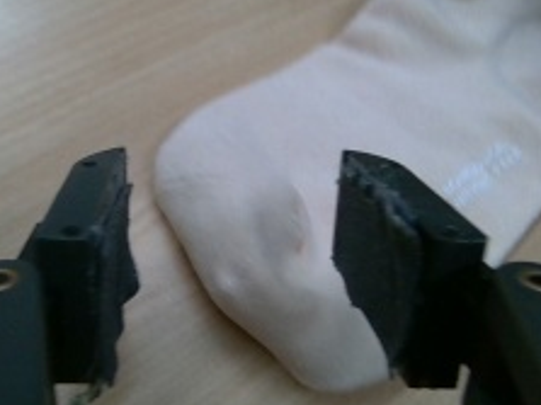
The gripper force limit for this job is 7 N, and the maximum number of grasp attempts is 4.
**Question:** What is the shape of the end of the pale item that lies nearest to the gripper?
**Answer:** The end is broad and rounded.

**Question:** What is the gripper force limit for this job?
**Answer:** 7 N

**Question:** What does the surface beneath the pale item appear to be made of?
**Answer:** Light-coloured wood or wood laminate

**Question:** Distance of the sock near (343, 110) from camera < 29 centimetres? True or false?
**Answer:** True.

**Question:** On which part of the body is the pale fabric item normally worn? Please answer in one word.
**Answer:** Foot

